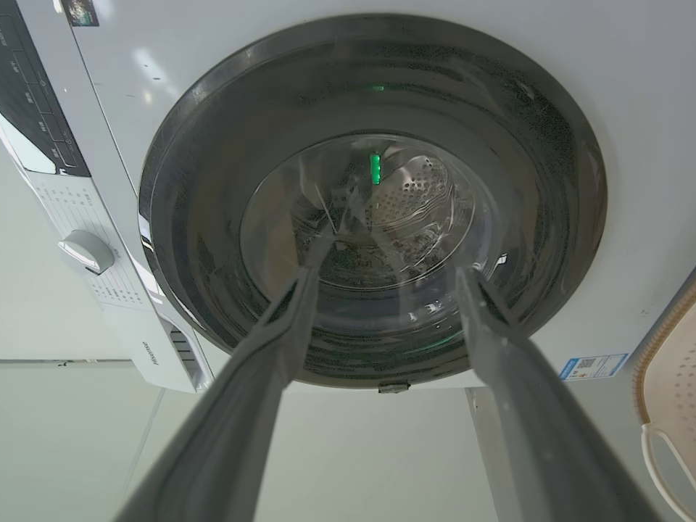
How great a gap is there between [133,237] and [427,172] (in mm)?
345

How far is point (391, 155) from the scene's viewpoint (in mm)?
387

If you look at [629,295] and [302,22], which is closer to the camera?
[302,22]

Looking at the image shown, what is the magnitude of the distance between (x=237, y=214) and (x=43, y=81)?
207 mm

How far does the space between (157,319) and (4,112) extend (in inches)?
11.04

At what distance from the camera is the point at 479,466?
124.7cm

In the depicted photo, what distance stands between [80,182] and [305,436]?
3.958 ft

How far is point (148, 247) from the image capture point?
39.0 cm

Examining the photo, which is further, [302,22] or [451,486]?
[451,486]

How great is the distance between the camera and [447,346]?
20.40 inches

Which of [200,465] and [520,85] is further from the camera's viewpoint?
[520,85]

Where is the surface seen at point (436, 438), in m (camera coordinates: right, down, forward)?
(0.331, 0.666, 1.317)

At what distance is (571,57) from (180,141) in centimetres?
34.7

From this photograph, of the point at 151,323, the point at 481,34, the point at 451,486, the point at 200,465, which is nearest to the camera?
the point at 200,465

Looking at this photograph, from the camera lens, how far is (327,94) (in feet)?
0.956

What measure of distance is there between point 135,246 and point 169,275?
6.4cm

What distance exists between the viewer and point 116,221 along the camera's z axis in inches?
16.54

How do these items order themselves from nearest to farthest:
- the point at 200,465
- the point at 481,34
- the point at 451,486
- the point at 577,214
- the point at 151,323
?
1. the point at 200,465
2. the point at 481,34
3. the point at 577,214
4. the point at 151,323
5. the point at 451,486

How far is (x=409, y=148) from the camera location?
1.192 ft

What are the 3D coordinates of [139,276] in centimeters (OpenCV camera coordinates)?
(-25.8, 1.9, 46.8)

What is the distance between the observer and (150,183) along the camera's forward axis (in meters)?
0.334

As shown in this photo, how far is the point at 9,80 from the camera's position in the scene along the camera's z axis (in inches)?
13.73

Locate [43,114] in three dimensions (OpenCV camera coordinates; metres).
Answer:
(-0.293, -0.142, 0.361)
